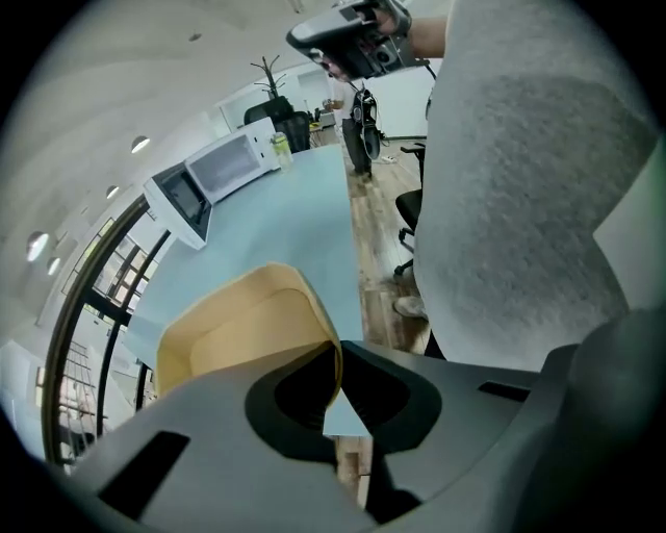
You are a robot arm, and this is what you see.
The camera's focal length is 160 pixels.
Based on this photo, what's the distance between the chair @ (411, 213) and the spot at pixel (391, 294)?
0.519 metres
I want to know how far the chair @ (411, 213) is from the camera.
0.761 metres
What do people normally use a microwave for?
It is normally used for heating food and drinks.
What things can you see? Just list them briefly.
Yellowish container, table, microwave, bottle, chairs, coat stand, people, railing.
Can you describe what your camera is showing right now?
My gripper is at a yellowish open container by a pale blue table in a bright office-like room, with a person in a grey top standing close by on the right.
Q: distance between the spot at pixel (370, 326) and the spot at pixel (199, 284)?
0.869 metres
